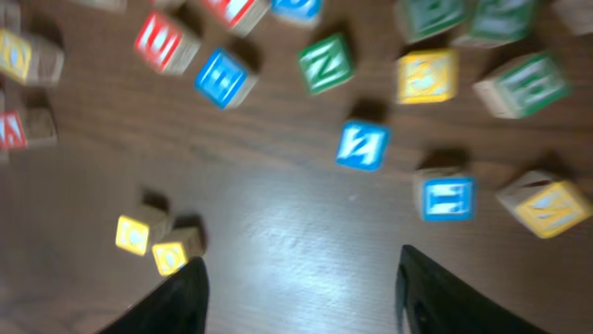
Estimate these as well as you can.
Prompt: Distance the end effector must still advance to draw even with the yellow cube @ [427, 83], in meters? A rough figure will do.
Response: about 0.13 m

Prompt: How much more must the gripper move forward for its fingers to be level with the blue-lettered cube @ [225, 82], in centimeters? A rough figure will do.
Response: about 15 cm

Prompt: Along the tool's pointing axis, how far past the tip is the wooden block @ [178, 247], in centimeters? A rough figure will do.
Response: about 13 cm

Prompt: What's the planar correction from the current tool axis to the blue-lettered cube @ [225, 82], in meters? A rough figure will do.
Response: left 0.05 m, then up 0.04 m

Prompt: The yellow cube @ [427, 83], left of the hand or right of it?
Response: right

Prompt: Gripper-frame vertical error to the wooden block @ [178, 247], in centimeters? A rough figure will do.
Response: down 10 cm

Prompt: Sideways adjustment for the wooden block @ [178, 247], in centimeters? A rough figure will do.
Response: left 10 cm

